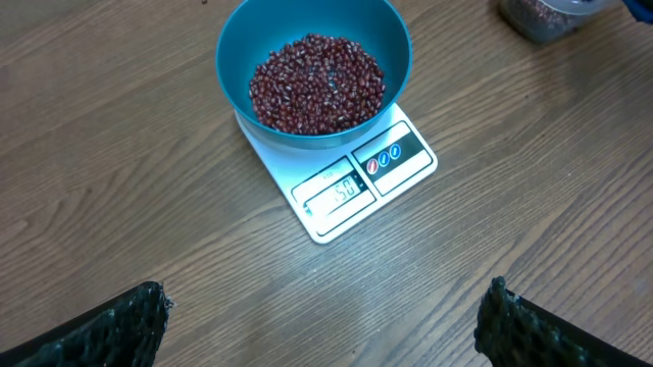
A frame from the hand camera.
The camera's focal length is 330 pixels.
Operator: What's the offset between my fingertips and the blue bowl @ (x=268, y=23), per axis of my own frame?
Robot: Should be 59 mm left, 71 mm up and 296 mm forward.
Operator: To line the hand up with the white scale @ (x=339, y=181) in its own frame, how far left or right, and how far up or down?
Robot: The alignment correction needed for the white scale @ (x=339, y=181) in the gripper's frame is 12 mm right and 72 mm down.
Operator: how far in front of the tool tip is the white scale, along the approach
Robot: About 229 mm.
